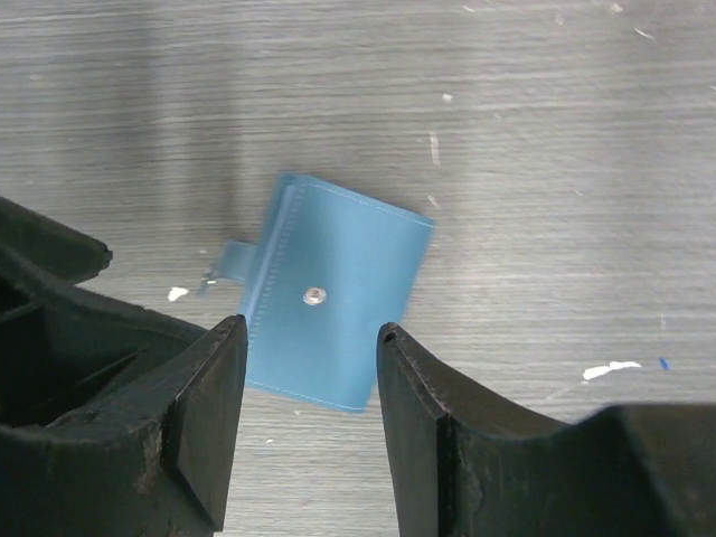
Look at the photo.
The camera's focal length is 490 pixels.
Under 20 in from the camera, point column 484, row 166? yes
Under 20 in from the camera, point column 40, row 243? yes
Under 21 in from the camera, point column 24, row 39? yes
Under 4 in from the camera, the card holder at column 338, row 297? no
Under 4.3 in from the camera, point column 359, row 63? no
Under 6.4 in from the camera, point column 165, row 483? yes
